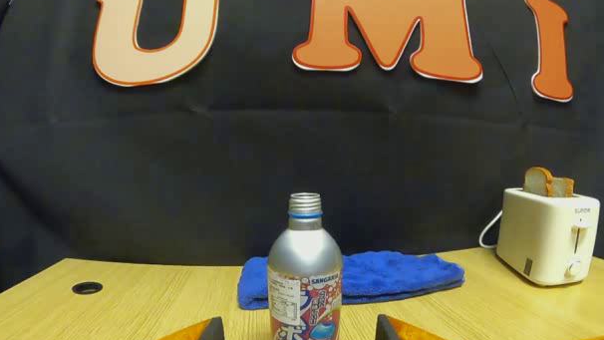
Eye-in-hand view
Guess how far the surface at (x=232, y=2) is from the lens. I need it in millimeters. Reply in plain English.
The scene depth at the surface at (x=232, y=2) is 497 millimetres.
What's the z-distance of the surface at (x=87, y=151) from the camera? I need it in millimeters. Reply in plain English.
The surface at (x=87, y=151) sits 489 millimetres from the camera.
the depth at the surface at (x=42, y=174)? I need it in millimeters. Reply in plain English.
From the lens, the surface at (x=42, y=174) is about 480 millimetres away.
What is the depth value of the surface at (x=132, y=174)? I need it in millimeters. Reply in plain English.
Along the camera's viewing axis, the surface at (x=132, y=174) is 503 millimetres out.
